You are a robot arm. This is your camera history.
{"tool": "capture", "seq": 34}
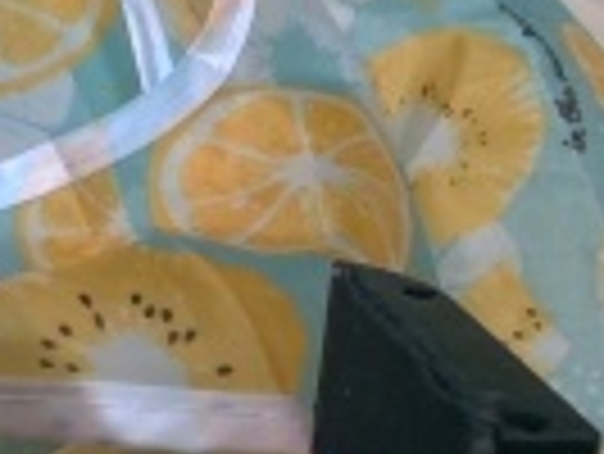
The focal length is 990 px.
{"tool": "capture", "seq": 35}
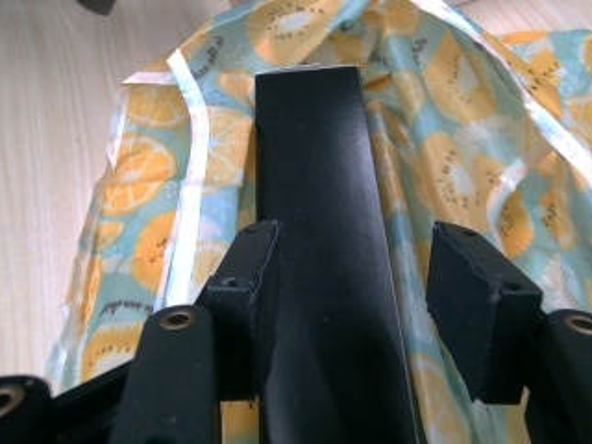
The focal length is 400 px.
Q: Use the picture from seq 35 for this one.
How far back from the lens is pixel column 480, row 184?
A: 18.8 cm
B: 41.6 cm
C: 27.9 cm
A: A
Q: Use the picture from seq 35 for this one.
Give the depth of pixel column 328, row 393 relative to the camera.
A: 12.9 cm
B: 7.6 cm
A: A
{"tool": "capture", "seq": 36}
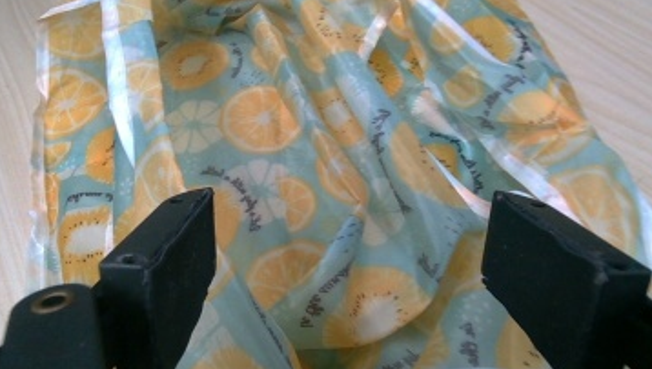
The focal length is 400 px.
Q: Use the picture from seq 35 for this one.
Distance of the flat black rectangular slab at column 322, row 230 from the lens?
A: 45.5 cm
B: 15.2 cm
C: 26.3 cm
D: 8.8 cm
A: B
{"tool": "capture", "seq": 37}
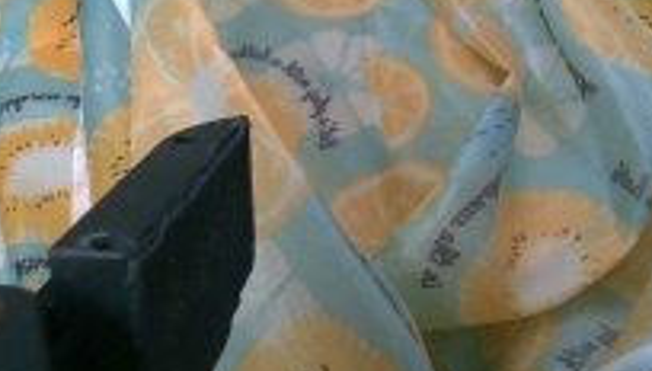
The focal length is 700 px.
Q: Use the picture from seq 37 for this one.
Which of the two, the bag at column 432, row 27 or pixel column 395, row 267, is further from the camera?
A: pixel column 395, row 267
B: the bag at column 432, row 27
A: B
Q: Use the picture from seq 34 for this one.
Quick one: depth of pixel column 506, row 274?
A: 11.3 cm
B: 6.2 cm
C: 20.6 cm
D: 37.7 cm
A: C
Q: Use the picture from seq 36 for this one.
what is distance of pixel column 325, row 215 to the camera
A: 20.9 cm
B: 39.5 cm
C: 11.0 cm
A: A
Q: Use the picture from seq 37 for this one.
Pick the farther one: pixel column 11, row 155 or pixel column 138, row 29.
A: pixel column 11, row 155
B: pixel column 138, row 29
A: A
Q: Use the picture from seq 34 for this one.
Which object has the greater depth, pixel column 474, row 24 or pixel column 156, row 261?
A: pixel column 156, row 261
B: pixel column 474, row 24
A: B
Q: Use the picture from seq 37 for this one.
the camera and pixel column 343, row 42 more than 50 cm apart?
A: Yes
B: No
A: B
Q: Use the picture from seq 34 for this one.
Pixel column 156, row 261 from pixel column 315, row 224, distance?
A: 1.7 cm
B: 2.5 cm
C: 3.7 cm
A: C
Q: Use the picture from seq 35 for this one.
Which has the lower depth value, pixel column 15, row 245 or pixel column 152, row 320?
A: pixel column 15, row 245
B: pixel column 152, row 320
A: B
